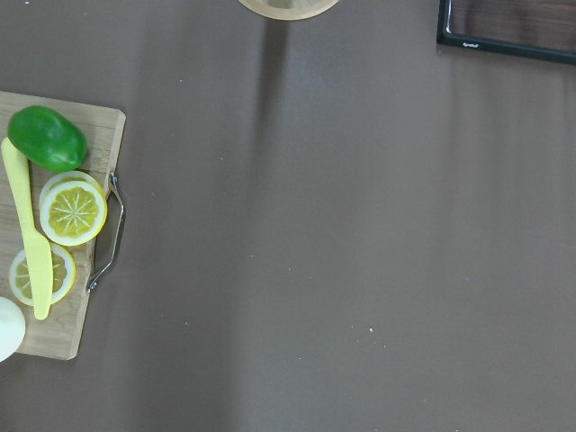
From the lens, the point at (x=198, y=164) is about 41.8cm away.
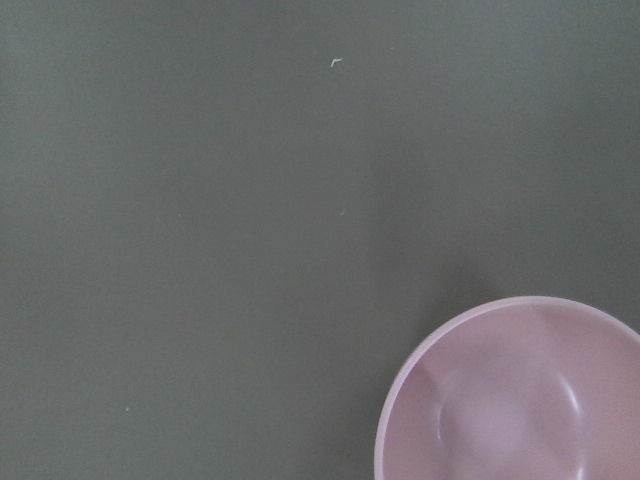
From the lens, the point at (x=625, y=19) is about 26.0cm away.
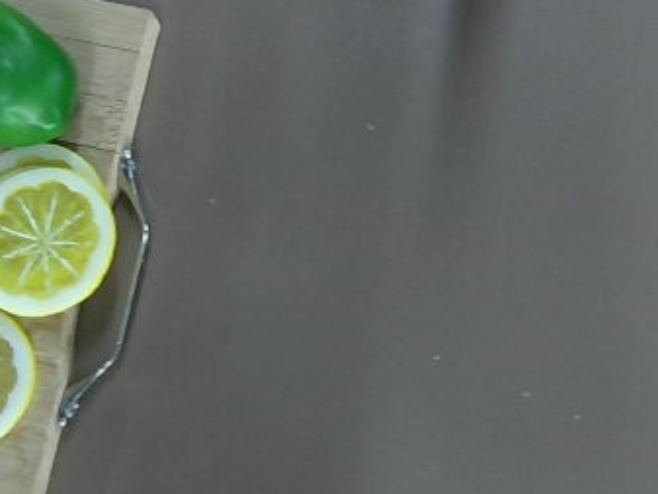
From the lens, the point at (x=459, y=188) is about 38.9cm away.
